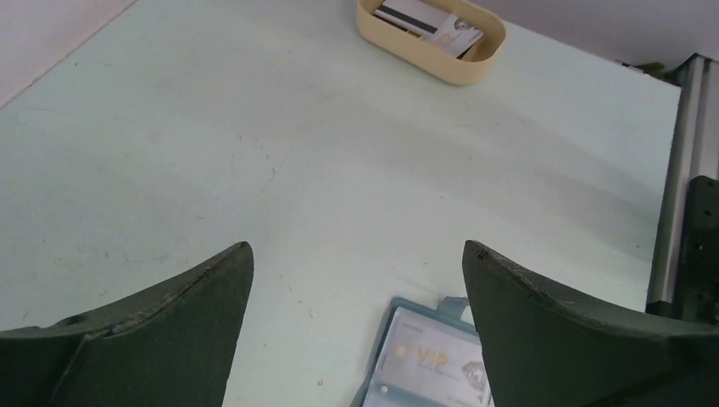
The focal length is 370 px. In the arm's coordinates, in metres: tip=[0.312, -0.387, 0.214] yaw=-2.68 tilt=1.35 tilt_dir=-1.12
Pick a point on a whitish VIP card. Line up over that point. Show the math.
Whitish VIP card: pixel (430, 359)
Where the gripper would land: (349, 325)
Error right in the picture ≈ 0.070 m
Error up in the picture ≈ -0.029 m
Picture right, in the arm's axes = (cos(yaw), sin(yaw)) = (cos(-2.68), sin(-2.68)) = (-0.895, -0.445)
Picture up, in the arm's axes = (-sin(yaw), cos(yaw)) = (0.445, -0.895)
Move = error right × picture right + error up × picture up = 0.070 × (-0.895, -0.445) + (-0.029) × (0.445, -0.895) = (-0.076, -0.005) m
Goal = tip + move = (0.312, -0.387) + (-0.076, -0.005) = (0.236, -0.392) m
Length of the move = √((-0.076)² + (-0.005)²) = 0.076 m
Lined up already (within 0.02 m)? 0.076 ≥ 0.02, so no
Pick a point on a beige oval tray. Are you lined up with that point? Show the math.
Beige oval tray: pixel (463, 71)
Where the gripper would land: (349, 325)
Error right in the picture ≈ 0.130 m
Error up in the picture ≈ 0.281 m
Picture right, in the arm's axes = (cos(yaw), sin(yaw)) = (cos(-2.68), sin(-2.68)) = (-0.895, -0.445)
Picture up, in the arm's axes = (-sin(yaw), cos(yaw)) = (0.445, -0.895)
Move = error right × picture right + error up × picture up = 0.130 × (-0.895, -0.445) + 0.281 × (0.445, -0.895) = (0.009, -0.309) m
Goal = tip + move = (0.312, -0.387) + (0.009, -0.309) = (0.321, -0.696) m
Length of the move = √(0.009² + (-0.309)²) = 0.309 m
Lined up (within 0.02 m)? 0.309 ≥ 0.02, so no
